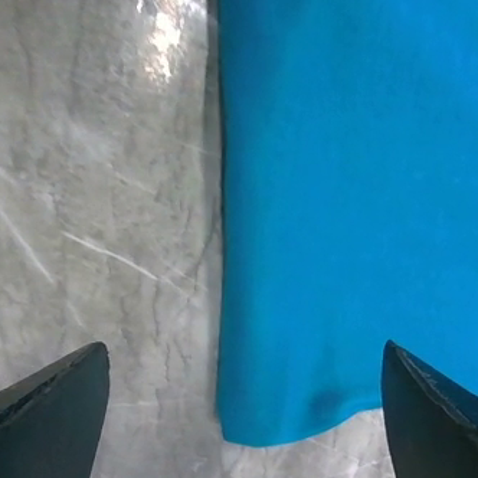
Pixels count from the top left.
Query: how much do we shift the wrist sideways to center the fingers on the cloth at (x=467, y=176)
A) right 0.080m
B) left 0.080m
Result: A
Query: From the fingertips, how far forward (along the gripper axis) is the cloth?
A) 0.045m
B) 0.083m
Result: B
